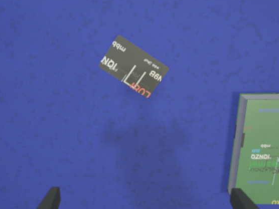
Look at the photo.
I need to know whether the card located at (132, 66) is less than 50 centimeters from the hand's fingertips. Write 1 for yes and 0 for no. 1
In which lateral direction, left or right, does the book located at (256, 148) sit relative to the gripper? right
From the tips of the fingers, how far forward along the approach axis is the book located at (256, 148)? approximately 0.241 meters
